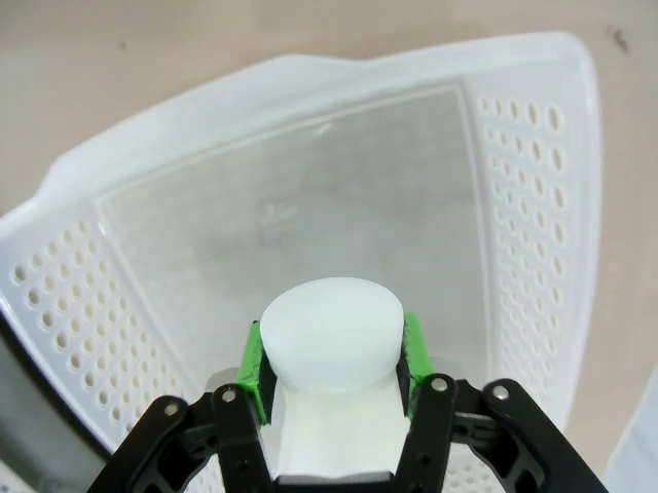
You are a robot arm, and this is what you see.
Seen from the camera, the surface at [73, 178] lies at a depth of 3.4 inches.
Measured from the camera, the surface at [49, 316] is 5.2 inches away.
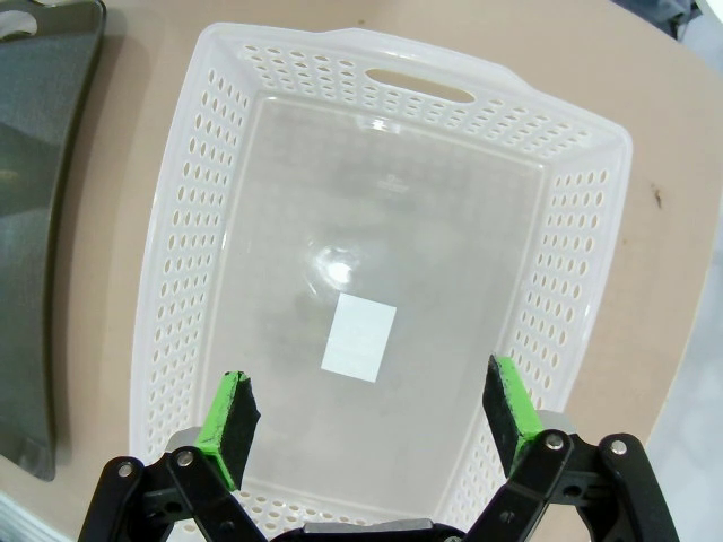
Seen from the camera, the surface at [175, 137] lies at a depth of 6.6 inches.
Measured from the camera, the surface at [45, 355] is 9.8 inches away.
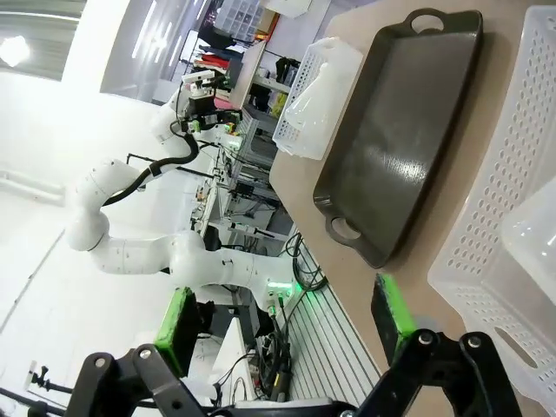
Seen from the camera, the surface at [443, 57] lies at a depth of 15.2 inches.
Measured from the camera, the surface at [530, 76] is 7.9 inches away.
